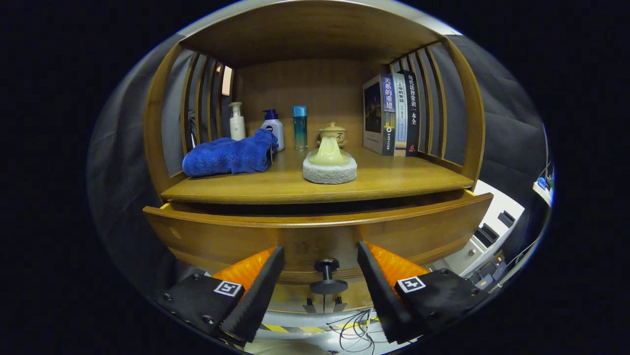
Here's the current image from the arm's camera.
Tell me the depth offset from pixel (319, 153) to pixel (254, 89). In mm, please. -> 186
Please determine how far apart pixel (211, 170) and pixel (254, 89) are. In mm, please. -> 369
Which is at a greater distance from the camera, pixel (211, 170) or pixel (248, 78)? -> pixel (248, 78)
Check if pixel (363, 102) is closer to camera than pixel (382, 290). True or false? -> False
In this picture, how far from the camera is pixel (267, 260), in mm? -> 110
